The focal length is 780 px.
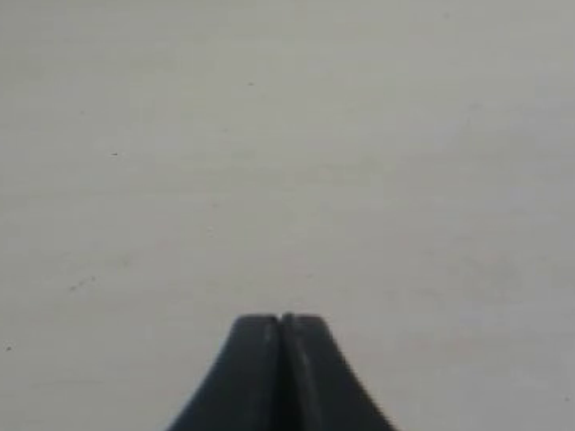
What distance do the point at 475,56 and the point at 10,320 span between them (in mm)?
384

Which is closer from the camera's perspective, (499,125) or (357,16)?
(499,125)

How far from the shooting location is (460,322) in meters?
0.367

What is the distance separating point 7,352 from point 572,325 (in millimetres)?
253

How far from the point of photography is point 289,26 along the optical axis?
598mm

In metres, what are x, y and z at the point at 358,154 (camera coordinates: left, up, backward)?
(-0.043, 0.037, -0.468)

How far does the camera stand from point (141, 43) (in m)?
0.563

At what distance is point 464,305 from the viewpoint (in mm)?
375

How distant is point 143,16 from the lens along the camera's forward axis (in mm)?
595

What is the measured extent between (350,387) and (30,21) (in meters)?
0.550

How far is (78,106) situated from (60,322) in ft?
0.601

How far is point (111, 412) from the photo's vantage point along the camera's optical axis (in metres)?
0.317

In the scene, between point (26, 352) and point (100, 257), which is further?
point (100, 257)

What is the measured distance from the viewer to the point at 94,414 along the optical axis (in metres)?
0.316

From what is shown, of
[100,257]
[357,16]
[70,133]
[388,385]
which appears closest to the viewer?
[388,385]

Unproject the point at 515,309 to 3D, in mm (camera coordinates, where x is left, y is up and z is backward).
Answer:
(-108, -44, -375)

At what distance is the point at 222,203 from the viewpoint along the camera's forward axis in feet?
1.390

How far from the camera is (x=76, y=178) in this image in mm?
433

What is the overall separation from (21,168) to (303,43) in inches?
9.36

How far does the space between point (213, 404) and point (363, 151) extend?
0.390m

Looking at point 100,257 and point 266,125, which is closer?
point 100,257

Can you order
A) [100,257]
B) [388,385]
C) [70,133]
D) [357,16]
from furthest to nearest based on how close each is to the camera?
[357,16], [70,133], [100,257], [388,385]

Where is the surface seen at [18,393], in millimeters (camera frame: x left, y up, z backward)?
(109, -72, -321)
